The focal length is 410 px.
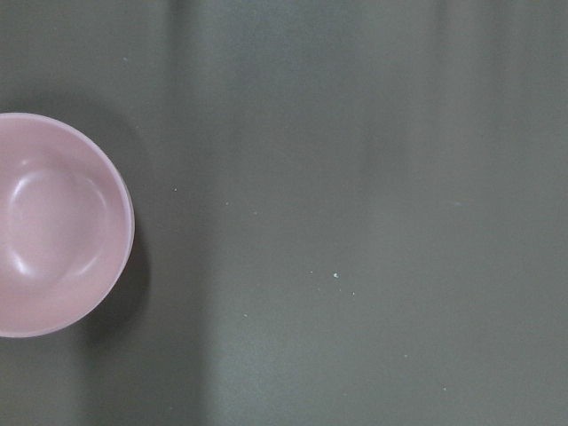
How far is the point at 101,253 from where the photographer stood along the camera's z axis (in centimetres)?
30.0

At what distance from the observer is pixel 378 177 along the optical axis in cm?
31.2

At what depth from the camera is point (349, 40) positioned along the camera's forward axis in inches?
12.16

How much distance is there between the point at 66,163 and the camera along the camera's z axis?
0.29 m

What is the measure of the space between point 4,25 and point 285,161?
226mm

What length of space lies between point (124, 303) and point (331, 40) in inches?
9.85

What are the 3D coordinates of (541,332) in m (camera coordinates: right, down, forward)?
(0.202, 0.095, 0.321)

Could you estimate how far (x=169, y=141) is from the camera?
0.30 metres

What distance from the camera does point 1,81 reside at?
298 mm

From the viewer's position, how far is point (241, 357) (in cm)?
31.0

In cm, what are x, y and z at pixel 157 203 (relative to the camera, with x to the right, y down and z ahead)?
(-9.5, -0.6, 30.5)

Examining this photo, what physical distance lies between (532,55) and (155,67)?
287mm

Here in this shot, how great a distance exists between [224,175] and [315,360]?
0.514 feet

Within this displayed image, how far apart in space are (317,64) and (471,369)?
0.26m

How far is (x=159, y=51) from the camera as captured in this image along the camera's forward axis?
0.30 metres

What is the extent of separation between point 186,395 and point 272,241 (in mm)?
132

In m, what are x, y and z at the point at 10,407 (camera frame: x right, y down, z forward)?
(-0.204, 0.146, 0.302)

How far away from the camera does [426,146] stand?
314 mm
